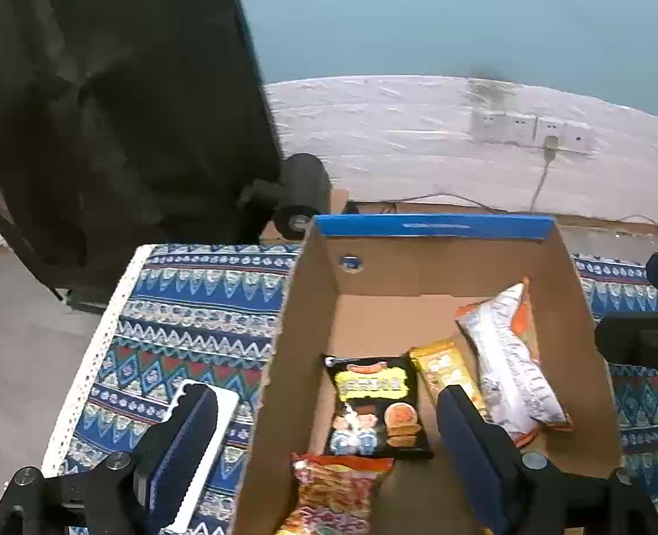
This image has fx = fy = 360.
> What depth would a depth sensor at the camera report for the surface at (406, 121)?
32.1 inches.
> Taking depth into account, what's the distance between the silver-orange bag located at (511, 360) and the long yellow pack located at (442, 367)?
2.4 inches.
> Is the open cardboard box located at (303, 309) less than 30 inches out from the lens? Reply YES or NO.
YES.
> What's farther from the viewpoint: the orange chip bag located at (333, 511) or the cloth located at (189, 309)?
The cloth.
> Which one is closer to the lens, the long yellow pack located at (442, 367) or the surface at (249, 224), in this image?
The long yellow pack located at (442, 367).
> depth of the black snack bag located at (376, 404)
10.7 inches.
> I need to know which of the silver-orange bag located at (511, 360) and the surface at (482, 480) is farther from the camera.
The silver-orange bag located at (511, 360).
